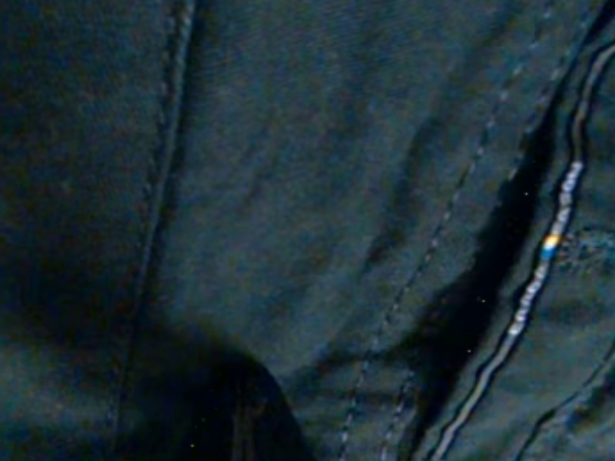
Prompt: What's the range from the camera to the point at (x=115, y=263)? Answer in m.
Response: 0.082 m

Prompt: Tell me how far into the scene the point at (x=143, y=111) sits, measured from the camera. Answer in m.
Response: 0.074 m

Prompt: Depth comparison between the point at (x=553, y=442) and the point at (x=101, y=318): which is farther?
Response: the point at (x=553, y=442)

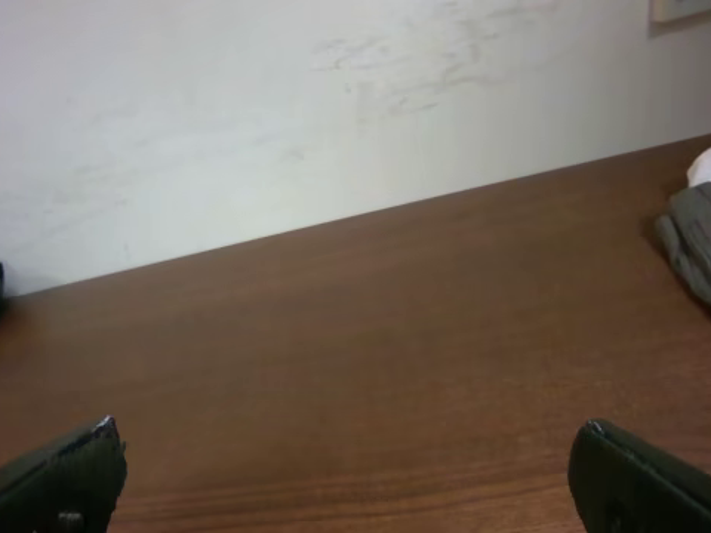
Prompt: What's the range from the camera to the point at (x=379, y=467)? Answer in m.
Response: 0.301 m

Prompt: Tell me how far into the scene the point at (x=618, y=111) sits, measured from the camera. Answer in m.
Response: 0.586 m

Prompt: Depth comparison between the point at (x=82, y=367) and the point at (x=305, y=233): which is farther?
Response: the point at (x=305, y=233)

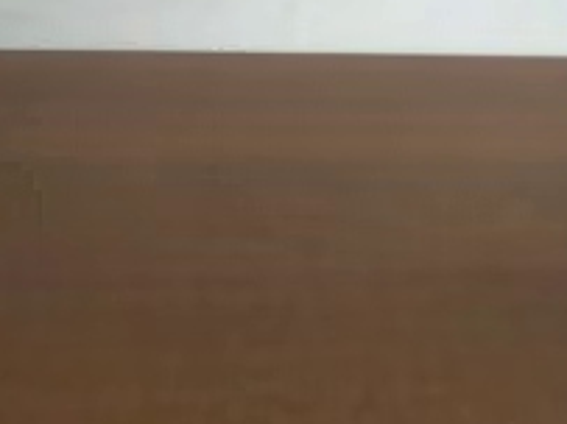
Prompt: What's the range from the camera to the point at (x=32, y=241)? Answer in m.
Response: 0.425 m

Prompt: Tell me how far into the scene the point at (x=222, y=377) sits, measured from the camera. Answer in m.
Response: 0.364 m

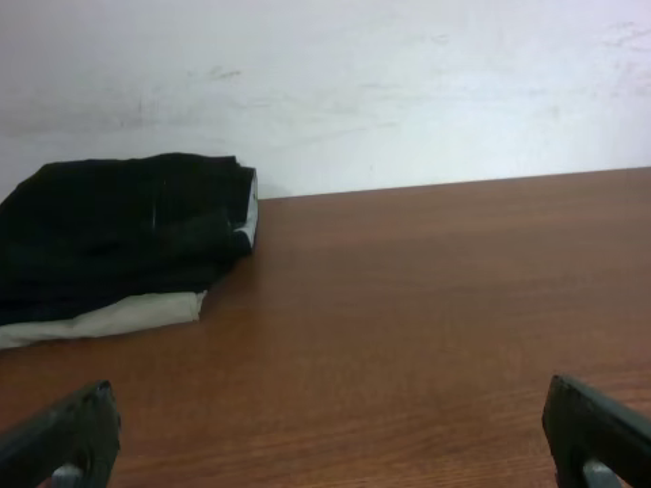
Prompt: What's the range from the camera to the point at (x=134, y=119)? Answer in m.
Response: 0.565 m

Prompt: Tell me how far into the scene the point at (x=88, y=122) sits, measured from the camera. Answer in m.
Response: 0.559 m

